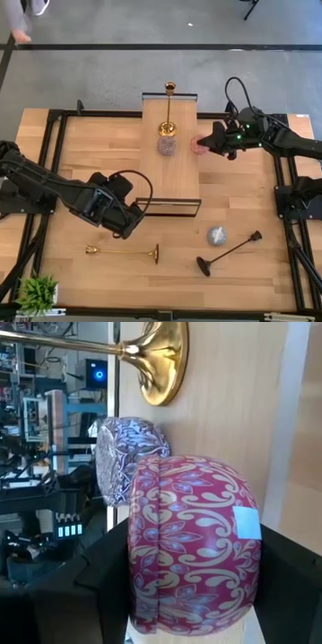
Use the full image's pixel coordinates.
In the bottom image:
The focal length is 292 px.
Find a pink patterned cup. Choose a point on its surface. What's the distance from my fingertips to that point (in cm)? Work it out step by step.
Where the fingertips would meet: pixel (192, 530), depth ≈ 10.9 cm
Pink patterned cup: pixel (192, 545), depth ≈ 7.6 cm
Forward = object depth − fingertip depth = 7.6 − 10.9 = -3.3 cm
Right of the fingertips ≈ -0.3 cm
Down from the fingertips ≈ -0.2 cm
Distance = √(forward² + right² + down²) = √((-3.3)² + (-0.3)² + (-0.2)²) = 3.3 cm
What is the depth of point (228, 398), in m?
0.14
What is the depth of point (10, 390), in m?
4.84
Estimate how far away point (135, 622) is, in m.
0.08
